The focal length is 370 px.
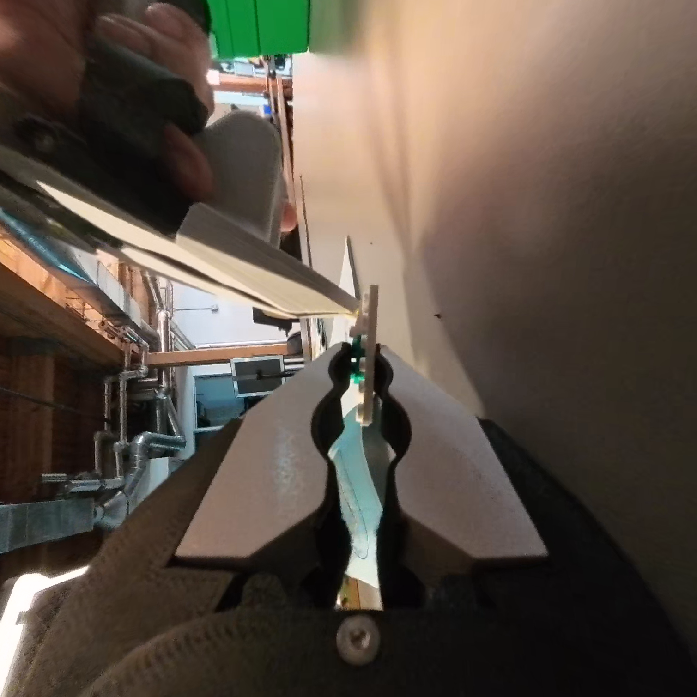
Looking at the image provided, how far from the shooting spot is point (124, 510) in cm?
428.7

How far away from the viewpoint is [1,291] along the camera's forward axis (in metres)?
3.060

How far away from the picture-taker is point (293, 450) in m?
0.084

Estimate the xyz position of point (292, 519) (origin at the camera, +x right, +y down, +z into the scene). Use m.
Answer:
(-0.010, 0.032, 0.067)

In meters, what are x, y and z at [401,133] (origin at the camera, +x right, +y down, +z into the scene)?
(0.022, -0.087, 0.162)

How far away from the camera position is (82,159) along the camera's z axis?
0.110 meters

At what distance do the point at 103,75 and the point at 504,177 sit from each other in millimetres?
117

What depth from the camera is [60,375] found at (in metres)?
4.268

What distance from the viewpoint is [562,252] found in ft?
0.241

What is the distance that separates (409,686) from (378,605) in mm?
271

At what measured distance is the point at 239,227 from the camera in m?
0.127

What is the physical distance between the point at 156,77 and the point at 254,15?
1.174 ft

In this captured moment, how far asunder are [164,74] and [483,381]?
0.438 ft

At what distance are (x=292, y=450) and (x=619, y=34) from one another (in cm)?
9.4

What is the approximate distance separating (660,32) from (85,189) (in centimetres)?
12.8

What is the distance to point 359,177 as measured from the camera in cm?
23.9

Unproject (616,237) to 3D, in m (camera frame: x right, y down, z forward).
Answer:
(0.044, -0.018, 0.062)

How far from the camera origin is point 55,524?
310.4 cm
